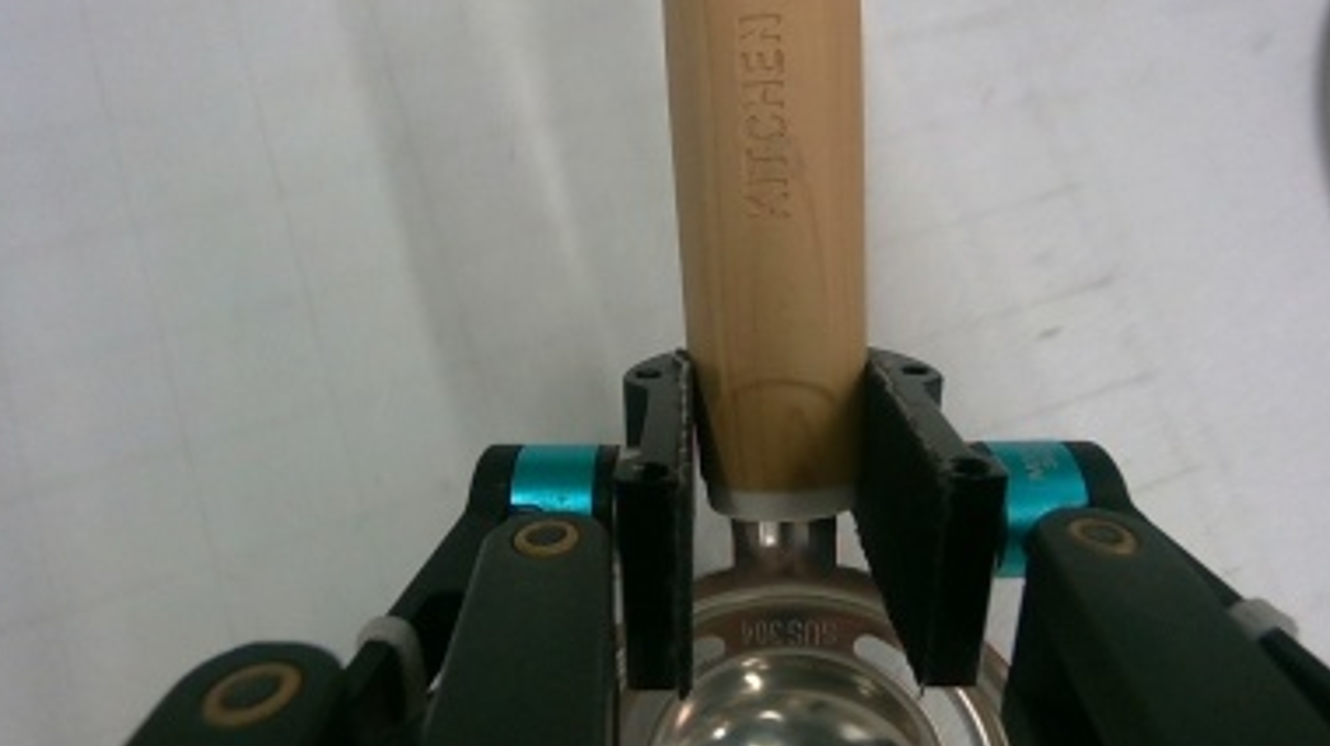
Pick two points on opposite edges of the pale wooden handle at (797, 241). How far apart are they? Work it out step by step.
Physical span ≈ 2.1 cm
Edge pixels: (681, 244), (863, 240)
Apparent span = √((863 − 681)² + (244 − 240)²) = 182 px
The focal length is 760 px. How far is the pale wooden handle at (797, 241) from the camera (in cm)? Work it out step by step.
Depth = focal length × physical span / apparent span = 760 × 2.1 / 182 = 8.8 cm
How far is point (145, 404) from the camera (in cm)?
12.2
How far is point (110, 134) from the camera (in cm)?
12.8
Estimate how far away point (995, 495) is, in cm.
6.7
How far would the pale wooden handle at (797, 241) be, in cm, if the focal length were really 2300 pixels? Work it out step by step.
Depth = focal length × physical span / apparent span = 2300 × 2.1 / 182 = 26.5 cm
